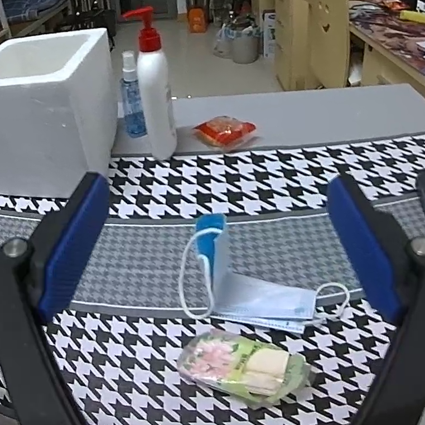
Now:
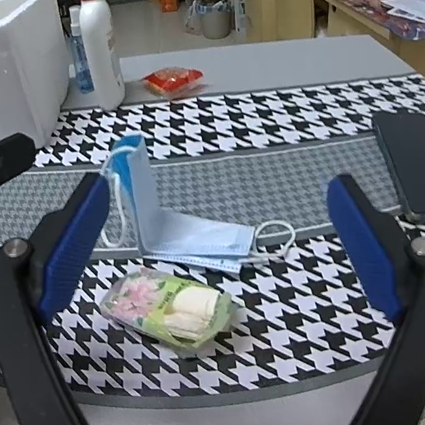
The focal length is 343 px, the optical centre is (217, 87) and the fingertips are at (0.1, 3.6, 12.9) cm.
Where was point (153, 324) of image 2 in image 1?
[232, 383]
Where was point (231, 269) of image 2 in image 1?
[296, 330]
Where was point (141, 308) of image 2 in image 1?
[219, 369]
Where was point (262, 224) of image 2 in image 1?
[320, 286]
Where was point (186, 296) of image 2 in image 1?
[260, 358]
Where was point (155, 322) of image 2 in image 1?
[234, 382]
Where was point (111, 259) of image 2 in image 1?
[179, 318]
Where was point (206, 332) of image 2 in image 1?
[281, 389]
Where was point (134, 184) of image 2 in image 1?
[215, 261]
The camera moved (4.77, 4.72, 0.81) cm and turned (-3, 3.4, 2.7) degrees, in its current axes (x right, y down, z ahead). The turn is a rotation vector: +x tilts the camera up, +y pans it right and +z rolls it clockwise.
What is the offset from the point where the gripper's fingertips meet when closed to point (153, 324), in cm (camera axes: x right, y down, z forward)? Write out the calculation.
Match in image 1: (232, 383)
Lens distortion: too large to triangulate
Estimated depth ≈ 16.8 cm
Right of the camera ≈ -3.8 cm
Down from the camera ≈ 14.3 cm
From the fingertips = (right, down, depth) - fingertips = (-3.8, 14.3, 16.8) - (0.1, 3.6, 12.9) = (-3.9, 10.7, 3.9) cm
Would closing now pinch that exact spot? no
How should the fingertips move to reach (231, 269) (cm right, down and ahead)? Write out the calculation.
Match in image 1: (296, 330)
Lens distortion: too large to triangulate
Estimated depth ≈ 22.0 cm
Right of the camera ≈ 1.0 cm
Down from the camera ≈ 13.0 cm
From the fingertips = (right, down, depth) - fingertips = (1.0, 13.0, 22.0) - (0.1, 3.6, 12.9) = (0.9, 9.4, 9.1) cm
Would closing now pinch that exact spot? no
